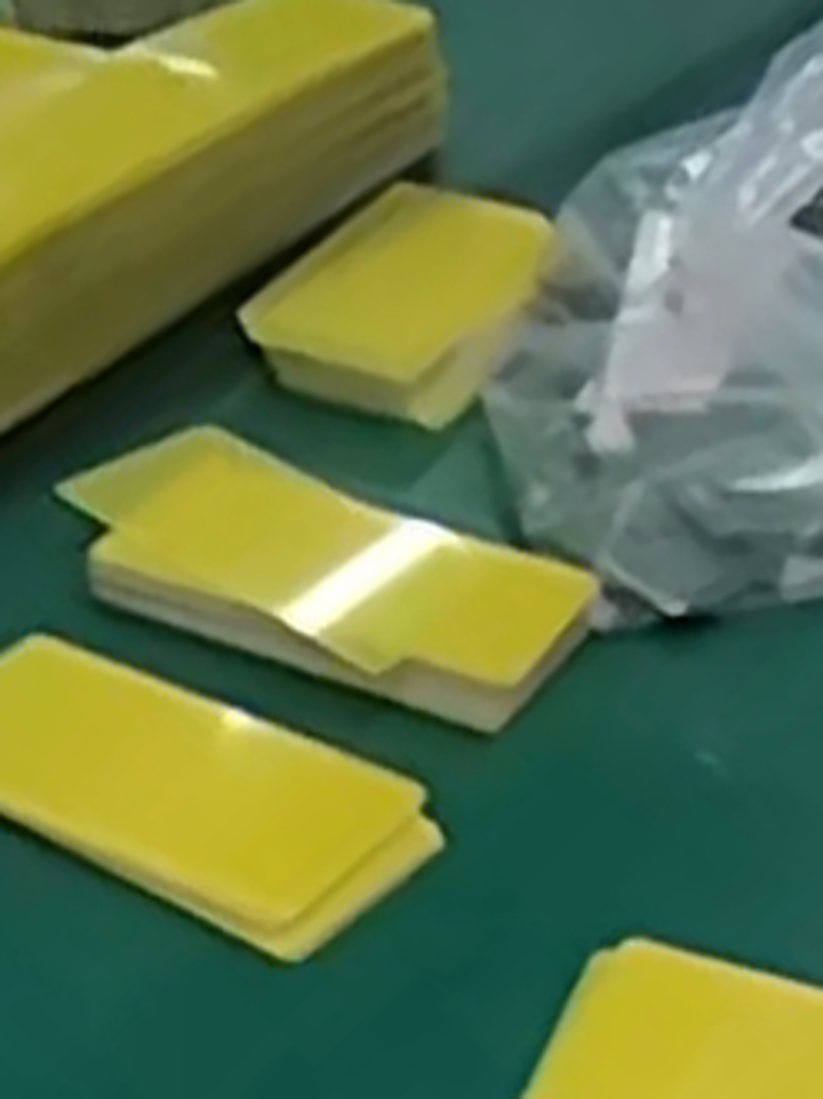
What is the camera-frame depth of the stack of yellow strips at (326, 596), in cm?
78.3
